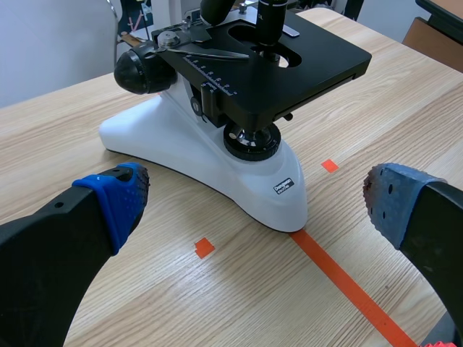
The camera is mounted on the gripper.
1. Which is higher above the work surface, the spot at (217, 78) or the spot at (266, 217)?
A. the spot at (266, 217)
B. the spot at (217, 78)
B
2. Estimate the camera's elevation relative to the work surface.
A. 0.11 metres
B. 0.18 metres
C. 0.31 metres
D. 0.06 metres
C
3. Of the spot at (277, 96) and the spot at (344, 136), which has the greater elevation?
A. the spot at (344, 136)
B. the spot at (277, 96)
B
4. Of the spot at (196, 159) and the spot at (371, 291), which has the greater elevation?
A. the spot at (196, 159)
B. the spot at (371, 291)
A
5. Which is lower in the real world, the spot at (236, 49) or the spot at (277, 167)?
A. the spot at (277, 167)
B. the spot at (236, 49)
A
